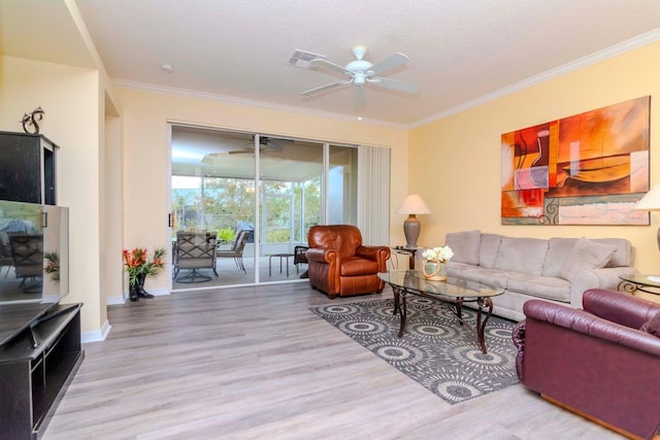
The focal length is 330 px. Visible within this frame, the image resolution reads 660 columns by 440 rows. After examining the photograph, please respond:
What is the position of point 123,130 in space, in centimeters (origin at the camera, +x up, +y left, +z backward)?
(117, 270, -432)

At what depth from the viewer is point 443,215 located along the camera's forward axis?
5.44 meters

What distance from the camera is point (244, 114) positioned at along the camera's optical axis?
5008 mm

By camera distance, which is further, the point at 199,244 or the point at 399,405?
the point at 199,244

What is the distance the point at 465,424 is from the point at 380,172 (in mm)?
4716

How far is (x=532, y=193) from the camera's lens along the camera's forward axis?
405cm

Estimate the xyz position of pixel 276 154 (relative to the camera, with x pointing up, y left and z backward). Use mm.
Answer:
(1084, 872, -5434)

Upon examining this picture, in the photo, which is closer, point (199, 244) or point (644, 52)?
point (644, 52)

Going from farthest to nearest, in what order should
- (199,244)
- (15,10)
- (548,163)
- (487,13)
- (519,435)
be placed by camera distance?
1. (199,244)
2. (548,163)
3. (487,13)
4. (15,10)
5. (519,435)

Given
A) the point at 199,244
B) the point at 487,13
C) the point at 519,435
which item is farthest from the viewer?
the point at 199,244

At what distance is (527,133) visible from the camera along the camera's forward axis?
411 cm

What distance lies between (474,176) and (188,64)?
4063mm

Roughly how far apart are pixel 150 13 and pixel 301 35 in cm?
129

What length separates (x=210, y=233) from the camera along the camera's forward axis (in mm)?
5004

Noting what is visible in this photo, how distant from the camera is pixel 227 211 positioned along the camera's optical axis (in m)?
5.09

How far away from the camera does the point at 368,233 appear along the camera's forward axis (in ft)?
19.7

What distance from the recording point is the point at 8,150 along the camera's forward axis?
2275 millimetres

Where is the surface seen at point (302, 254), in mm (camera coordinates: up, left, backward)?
(-574, 461, -5582)

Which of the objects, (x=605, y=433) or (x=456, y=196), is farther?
(x=456, y=196)

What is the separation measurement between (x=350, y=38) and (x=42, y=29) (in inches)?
94.2

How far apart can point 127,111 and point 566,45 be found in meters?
5.12

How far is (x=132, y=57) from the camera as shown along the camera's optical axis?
3568 millimetres

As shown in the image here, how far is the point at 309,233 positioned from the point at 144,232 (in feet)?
7.50
